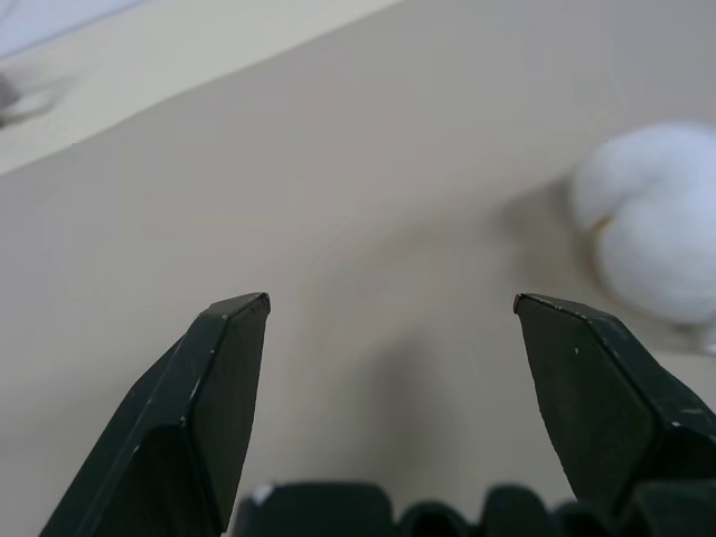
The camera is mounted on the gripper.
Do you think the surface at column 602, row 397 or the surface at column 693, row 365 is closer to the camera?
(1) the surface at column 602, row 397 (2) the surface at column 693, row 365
(1)
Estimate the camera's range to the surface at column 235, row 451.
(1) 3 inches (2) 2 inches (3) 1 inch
(1)
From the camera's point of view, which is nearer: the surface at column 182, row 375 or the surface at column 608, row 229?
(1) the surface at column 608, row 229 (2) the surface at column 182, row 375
(2)
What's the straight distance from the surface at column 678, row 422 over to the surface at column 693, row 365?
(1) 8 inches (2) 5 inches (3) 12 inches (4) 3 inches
(4)
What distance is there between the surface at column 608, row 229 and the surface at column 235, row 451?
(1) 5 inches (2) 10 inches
(1)
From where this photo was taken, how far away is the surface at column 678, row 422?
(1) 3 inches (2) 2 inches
(2)
